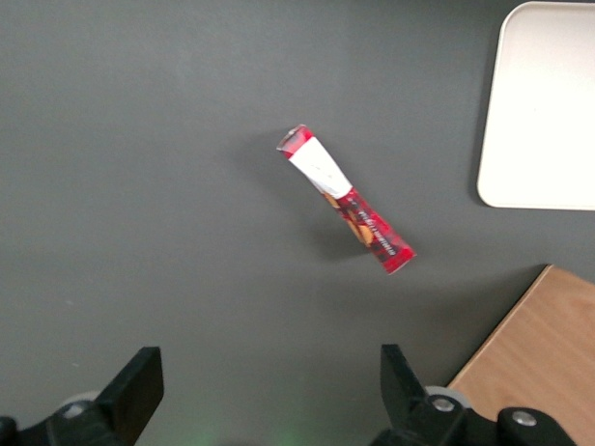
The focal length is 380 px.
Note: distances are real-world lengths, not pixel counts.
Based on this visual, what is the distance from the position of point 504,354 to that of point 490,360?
0.026 meters

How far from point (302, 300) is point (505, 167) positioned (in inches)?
14.01

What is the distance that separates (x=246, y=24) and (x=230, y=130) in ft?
0.452

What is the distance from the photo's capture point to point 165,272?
1.889 ft

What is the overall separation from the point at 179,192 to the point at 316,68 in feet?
0.852

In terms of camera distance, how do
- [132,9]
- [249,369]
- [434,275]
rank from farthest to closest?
[249,369], [434,275], [132,9]

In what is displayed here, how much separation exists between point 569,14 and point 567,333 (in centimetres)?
41.1

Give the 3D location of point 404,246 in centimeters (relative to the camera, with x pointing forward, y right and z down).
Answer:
(46.0, 13.1, 2.9)

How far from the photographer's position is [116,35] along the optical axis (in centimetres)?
49.4

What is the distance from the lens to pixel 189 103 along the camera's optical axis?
51.5 centimetres

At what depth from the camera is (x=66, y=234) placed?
1.838 ft

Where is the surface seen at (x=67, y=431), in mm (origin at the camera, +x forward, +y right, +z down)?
(94, -59, 53)

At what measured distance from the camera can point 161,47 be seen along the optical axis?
498 mm

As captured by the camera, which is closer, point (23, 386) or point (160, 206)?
point (160, 206)

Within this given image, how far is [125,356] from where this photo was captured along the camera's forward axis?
0.611m

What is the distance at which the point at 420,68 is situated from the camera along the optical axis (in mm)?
504

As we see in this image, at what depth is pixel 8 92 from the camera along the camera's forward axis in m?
0.511

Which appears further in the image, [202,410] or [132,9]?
[202,410]

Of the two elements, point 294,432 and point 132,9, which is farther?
point 294,432

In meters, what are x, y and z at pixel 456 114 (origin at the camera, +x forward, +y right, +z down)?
(0.518, 0.219, -0.150)

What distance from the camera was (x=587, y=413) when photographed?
41.2cm

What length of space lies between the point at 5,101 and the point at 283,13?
398 millimetres

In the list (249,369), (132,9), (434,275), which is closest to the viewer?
(132,9)
